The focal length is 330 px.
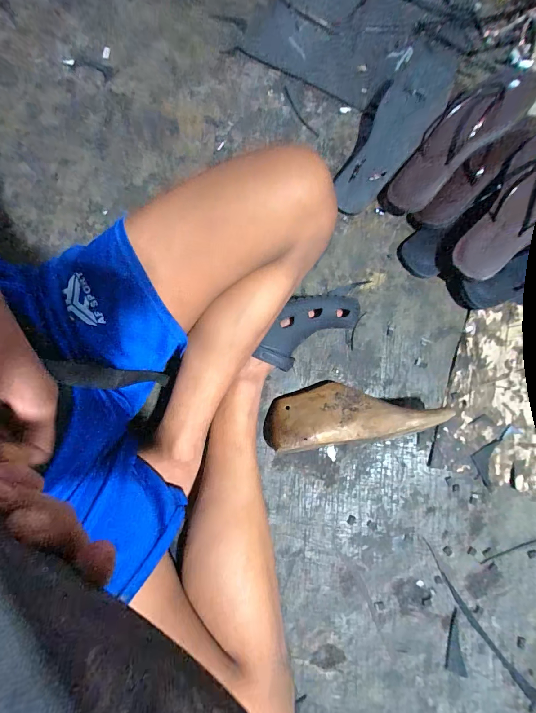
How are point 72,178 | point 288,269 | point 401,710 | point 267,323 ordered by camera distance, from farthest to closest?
1. point 72,178
2. point 401,710
3. point 267,323
4. point 288,269

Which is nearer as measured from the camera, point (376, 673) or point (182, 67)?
point (376, 673)

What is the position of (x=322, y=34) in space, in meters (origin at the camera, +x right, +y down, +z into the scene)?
(0.104, -0.622, 0.617)

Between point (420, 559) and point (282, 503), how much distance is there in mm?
210

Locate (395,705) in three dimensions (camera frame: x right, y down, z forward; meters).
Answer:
(0.169, 0.465, 0.460)

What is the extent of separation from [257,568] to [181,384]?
0.702ft

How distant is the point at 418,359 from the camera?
0.52 m

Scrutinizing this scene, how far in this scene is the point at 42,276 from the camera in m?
0.33

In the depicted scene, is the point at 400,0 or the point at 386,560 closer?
the point at 386,560

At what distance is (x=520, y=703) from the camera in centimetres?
47.0

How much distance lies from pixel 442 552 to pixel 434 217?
0.51 meters

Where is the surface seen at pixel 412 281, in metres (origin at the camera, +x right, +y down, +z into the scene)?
(0.231, -0.121, 0.535)

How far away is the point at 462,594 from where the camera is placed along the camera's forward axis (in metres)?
0.49

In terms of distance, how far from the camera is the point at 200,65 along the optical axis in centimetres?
58.7

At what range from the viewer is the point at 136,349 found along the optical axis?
354 mm

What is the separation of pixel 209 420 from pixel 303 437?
128 millimetres

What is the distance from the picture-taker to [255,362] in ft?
1.45

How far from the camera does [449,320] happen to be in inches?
20.78

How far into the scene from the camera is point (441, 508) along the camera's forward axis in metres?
0.50

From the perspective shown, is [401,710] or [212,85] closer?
[401,710]

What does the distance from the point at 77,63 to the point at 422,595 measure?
1.07 meters

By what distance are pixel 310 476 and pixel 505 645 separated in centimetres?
34.2

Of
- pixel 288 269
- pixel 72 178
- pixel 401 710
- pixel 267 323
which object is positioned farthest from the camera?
pixel 72 178
